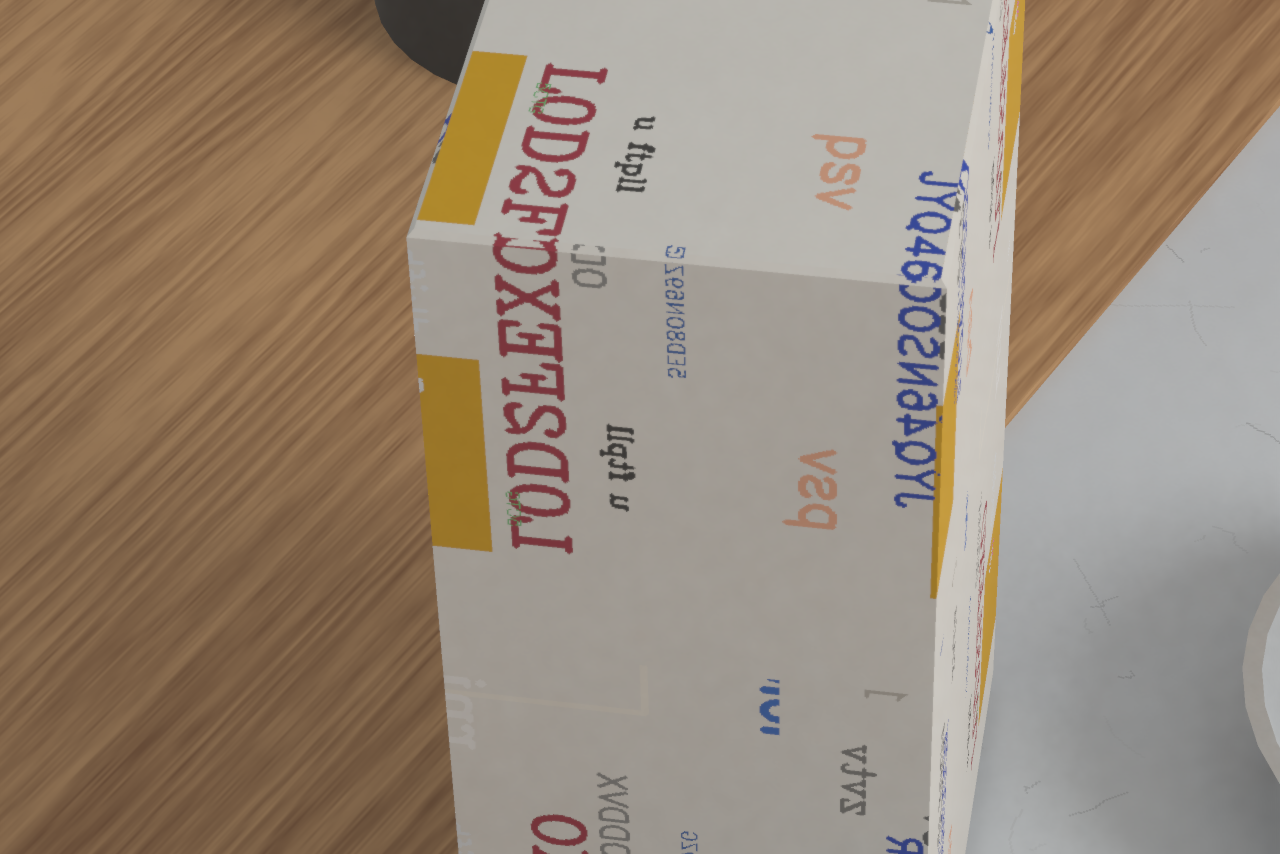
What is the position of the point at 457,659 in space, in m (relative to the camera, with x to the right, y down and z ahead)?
(-0.024, 0.030, 0.538)

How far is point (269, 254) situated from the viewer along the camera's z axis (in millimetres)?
746

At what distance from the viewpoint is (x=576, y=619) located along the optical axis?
1.734 ft

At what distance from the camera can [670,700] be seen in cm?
53.6

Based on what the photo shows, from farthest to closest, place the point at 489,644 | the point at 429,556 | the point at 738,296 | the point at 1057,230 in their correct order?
the point at 1057,230
the point at 429,556
the point at 489,644
the point at 738,296

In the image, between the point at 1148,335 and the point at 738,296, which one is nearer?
the point at 738,296

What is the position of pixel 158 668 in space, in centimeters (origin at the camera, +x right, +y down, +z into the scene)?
(-7.9, 3.9, 67.1)

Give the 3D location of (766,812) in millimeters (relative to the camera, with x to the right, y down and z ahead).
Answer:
(17, 51, 548)

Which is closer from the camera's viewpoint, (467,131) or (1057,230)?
(467,131)

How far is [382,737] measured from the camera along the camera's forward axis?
0.66m

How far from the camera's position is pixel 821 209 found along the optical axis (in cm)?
48.9

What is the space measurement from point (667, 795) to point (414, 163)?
0.24m

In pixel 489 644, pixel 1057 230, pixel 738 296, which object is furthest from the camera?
pixel 1057 230

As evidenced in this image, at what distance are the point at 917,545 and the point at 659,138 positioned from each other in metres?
0.06

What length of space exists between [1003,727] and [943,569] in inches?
5.59

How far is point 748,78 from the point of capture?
1.666 ft

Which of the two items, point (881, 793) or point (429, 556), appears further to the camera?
point (429, 556)

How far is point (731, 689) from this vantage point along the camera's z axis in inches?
20.97

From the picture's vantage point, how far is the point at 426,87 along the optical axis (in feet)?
2.56

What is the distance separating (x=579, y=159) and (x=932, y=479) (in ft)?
0.19

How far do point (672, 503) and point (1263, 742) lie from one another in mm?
149

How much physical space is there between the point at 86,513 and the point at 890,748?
20.8 cm

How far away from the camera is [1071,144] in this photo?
763mm
